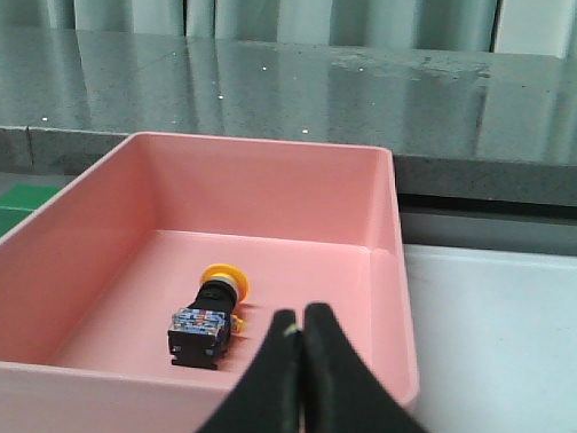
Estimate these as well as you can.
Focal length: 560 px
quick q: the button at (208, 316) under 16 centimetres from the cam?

No.

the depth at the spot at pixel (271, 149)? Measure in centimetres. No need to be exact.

Approximately 51 centimetres.

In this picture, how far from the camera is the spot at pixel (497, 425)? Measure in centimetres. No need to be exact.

Approximately 35 centimetres.

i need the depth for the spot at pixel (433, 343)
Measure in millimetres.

Approximately 421 millimetres.

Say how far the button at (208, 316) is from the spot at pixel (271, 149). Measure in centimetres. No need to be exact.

Approximately 18 centimetres.

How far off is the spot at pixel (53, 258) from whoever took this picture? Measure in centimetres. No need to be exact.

Approximately 38 centimetres.

